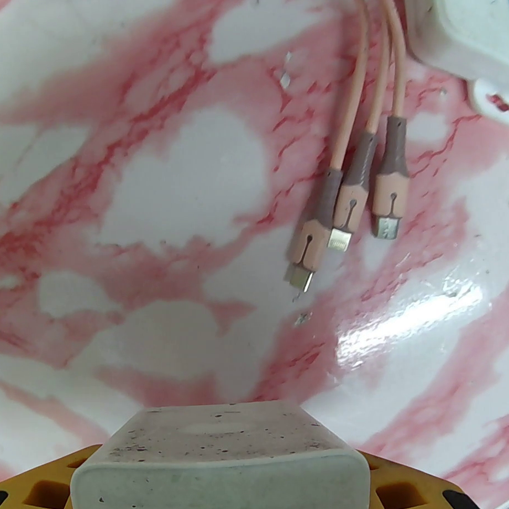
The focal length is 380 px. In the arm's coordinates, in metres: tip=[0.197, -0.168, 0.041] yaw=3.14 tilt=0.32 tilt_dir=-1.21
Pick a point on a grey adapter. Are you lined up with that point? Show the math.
Grey adapter: at (221, 442)
Going straight down, the gripper lands at: (202, 456)
Gap right in the picture ≈ 0.006 m
Gap up in the picture ≈ 0.019 m
Picture right, in the arm's axes = (cos(yaw), sin(yaw)) = (cos(3.14), sin(3.14)) = (-1.000, 0.002)
Picture up, in the arm's axes = (-sin(yaw), cos(yaw)) = (-0.002, -1.000)
Move = gap right × picture right + gap up × picture up = 0.006 × (-1.000, 0.002) + 0.019 × (-0.002, -1.000) = (-0.006, -0.019) m
Goal = tip + move = (0.197, -0.168) + (-0.006, -0.019) = (0.191, -0.187) m
Distance to move = √((-0.006)² + (-0.019)²) = 0.01992 m
Lined up (within 0.02 m)? 0.01992 < 0.02, so yes
